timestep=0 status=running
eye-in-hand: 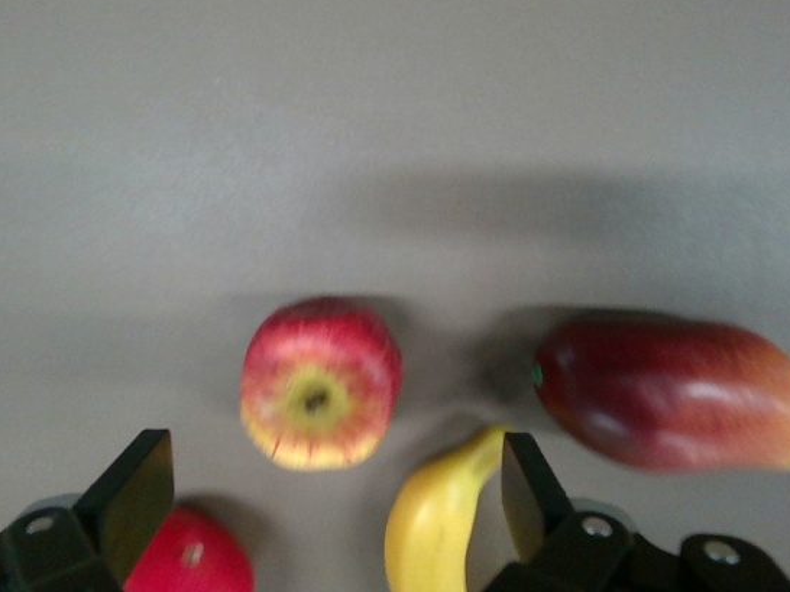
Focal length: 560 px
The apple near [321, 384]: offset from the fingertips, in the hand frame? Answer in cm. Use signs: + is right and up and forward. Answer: [-0.9, 0.5, 5.6]
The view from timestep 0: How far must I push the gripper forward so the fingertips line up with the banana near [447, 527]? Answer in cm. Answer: 8.4
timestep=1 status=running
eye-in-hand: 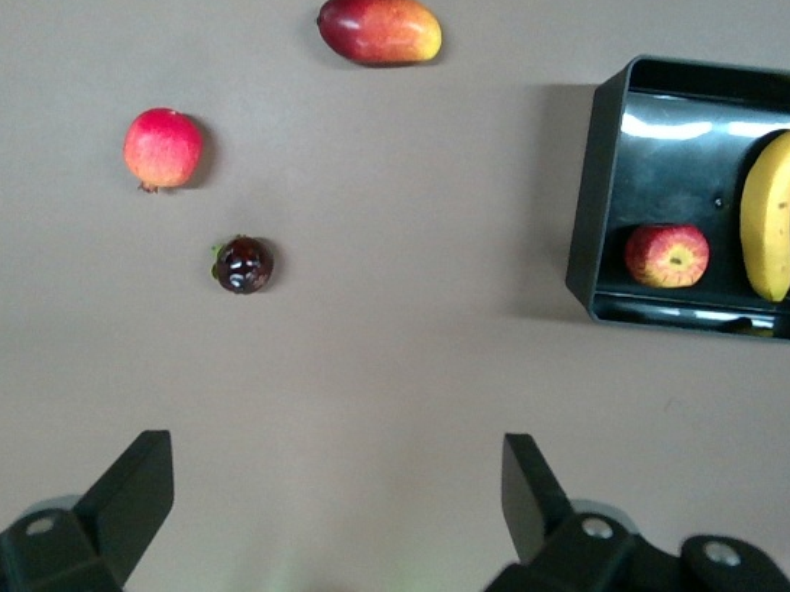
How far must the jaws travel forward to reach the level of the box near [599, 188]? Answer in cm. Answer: 37.8
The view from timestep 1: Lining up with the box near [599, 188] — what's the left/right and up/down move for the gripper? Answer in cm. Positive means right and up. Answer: [22.7, 8.9]
